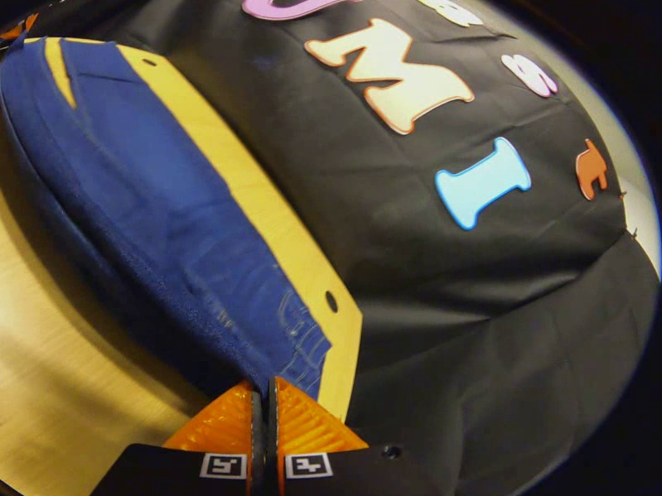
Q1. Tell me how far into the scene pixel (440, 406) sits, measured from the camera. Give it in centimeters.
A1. 62.3

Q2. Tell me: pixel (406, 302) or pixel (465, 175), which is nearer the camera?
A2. pixel (465, 175)

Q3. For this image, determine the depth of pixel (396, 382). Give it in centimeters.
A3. 77.1

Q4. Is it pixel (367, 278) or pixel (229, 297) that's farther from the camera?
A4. pixel (367, 278)

